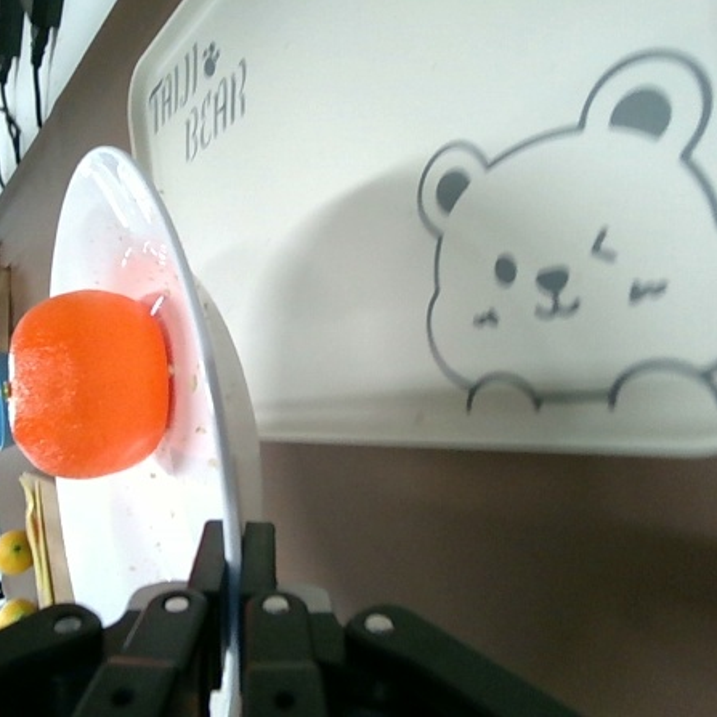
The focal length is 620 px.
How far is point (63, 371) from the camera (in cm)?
21.8
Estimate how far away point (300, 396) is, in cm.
32.4
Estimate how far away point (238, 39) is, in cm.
34.9
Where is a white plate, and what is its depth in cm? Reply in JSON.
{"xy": [132, 523], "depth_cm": 28.4}
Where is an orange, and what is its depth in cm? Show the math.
Position in the image: (90, 388)
Edge pixels: (90, 291), (90, 477)
Size in the image = 477 - 291 = 186 px
Real size: about 7.0 cm
Distance from the camera = focal length * real size / size in the image = 620 * 7.0 / 186 = 23.3 cm
